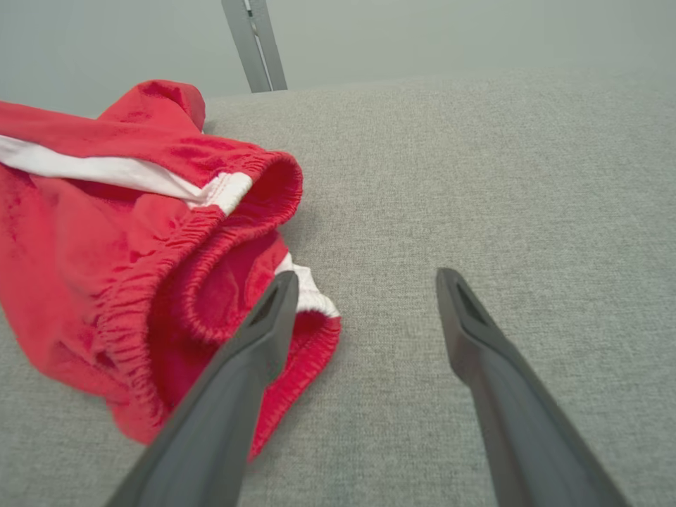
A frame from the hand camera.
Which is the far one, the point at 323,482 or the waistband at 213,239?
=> the waistband at 213,239
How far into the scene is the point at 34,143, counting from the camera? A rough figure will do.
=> approx. 22 centimetres
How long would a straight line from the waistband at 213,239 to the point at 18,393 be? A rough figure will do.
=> approx. 13 centimetres
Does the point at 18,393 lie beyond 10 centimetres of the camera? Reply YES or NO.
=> YES
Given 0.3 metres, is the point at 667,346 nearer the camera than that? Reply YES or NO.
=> YES
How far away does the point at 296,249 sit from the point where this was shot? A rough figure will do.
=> approx. 20 centimetres
